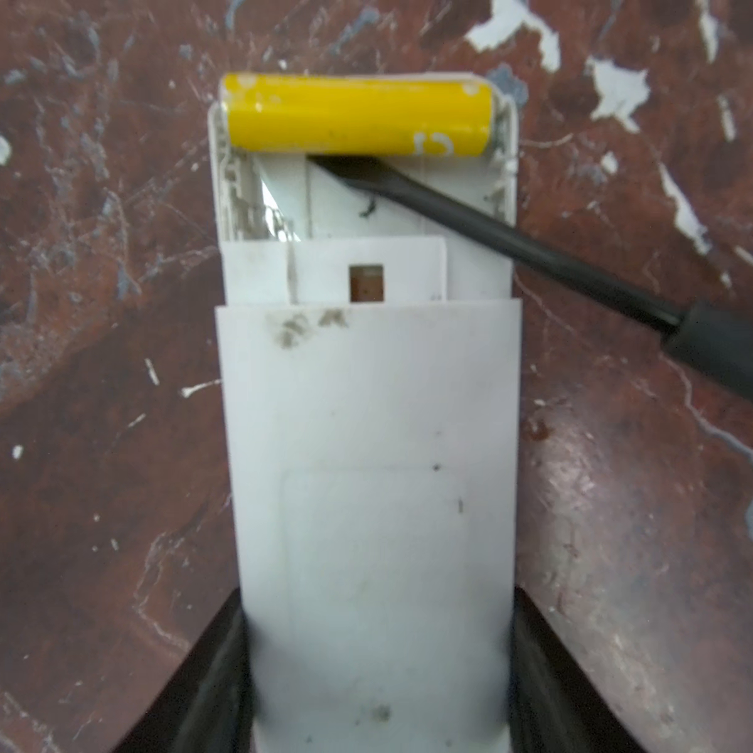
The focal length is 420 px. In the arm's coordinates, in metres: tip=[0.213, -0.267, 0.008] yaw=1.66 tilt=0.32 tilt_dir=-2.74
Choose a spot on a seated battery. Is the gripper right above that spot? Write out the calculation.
Seated battery: at (359, 120)
Spot straight below the gripper: (383, 619)
Error right in the picture ≈ -0.002 m
Error up in the picture ≈ 0.091 m
Picture right, in the arm's axes = (cos(yaw), sin(yaw)) = (cos(1.66), sin(1.66)) = (-0.089, 0.996)
Picture up, in the arm's axes = (-sin(yaw), cos(yaw)) = (-0.996, -0.089)
Move = error right × picture right + error up × picture up = -0.002 × (-0.089, 0.996) + 0.091 × (-0.996, -0.089) = (-0.090, -0.010) m
Goal = tip + move = (0.213, -0.267) + (-0.090, -0.010) = (0.123, -0.277) m
Distance to move = √((-0.090)² + (-0.010)²) = 0.091 m
Lined up (within 0.02 m)? 0.091 ≥ 0.02, so no
